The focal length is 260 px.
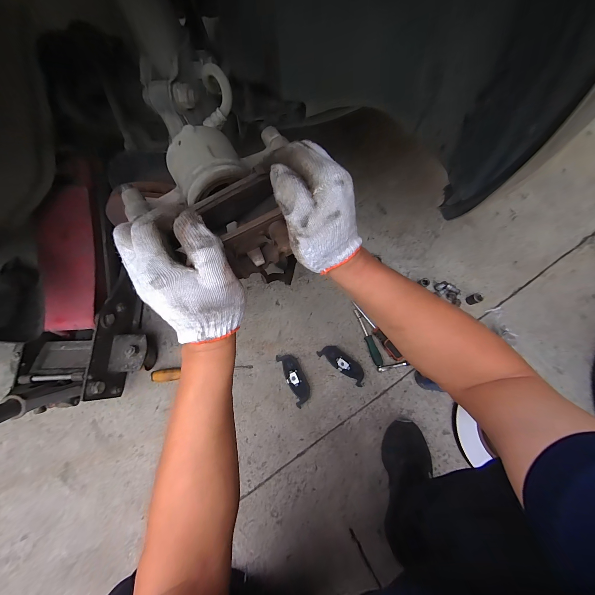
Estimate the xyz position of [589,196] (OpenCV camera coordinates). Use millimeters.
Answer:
(979, -338, 867)

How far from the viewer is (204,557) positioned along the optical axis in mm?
253

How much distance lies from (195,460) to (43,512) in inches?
28.43

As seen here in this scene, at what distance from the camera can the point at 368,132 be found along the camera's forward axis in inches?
32.67

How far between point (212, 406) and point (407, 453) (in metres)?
0.542

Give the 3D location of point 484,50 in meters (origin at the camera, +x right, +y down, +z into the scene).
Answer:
(0.237, -0.313, 0.327)

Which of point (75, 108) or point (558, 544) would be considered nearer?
point (558, 544)

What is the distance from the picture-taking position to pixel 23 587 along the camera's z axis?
582 millimetres

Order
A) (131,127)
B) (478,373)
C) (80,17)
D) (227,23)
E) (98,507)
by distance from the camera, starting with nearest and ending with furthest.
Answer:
(478,373) → (80,17) → (227,23) → (131,127) → (98,507)

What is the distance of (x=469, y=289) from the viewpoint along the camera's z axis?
760 millimetres

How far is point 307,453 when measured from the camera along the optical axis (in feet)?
2.114

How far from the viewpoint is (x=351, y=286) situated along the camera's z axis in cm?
27.7

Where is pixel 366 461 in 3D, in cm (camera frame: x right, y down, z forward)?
(17.3, 40.8, 64.3)

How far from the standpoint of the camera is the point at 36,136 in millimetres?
461

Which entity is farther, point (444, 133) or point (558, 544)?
point (444, 133)

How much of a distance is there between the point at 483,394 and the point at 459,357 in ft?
0.140

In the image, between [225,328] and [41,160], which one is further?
[41,160]

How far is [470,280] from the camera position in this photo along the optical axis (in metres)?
0.769

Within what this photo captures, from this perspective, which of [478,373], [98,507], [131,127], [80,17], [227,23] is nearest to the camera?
[478,373]

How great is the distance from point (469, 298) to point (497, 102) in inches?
21.51

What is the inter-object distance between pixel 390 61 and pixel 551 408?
1.806ft

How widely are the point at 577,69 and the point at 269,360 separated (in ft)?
2.249

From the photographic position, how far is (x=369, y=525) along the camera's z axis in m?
0.599
